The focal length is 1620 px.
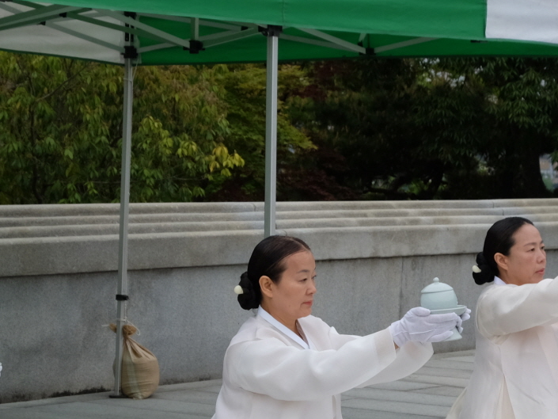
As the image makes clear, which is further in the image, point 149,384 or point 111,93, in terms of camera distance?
point 111,93

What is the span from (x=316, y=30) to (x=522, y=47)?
3.89ft

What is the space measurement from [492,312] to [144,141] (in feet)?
35.8

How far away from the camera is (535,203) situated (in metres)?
15.4

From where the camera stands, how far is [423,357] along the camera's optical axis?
184 inches

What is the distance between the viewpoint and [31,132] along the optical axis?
1645 cm

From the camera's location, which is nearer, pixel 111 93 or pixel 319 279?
pixel 319 279

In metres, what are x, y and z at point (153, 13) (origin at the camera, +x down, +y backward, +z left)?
(-0.73, -6.17, 0.47)

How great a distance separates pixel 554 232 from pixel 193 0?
8.93m

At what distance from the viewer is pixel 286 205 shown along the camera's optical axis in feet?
41.7

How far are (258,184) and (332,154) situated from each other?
1.18 metres

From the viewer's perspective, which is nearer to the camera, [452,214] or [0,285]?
[0,285]

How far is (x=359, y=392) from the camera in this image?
11.3 m

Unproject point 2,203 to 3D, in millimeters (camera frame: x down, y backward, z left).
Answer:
(-61, -17126, 2869)

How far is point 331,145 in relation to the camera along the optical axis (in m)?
23.7

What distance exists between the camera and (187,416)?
32.9 ft

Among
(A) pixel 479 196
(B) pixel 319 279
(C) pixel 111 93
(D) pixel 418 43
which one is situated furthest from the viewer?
(A) pixel 479 196

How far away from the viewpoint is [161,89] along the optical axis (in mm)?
16829

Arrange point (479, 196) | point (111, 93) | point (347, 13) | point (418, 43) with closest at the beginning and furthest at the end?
point (347, 13), point (418, 43), point (111, 93), point (479, 196)

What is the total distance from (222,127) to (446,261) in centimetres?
465

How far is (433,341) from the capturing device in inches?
182

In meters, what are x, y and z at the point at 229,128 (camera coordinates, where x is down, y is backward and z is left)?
(-0.91, -18.36, 0.55)

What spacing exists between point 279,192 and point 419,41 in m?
14.1
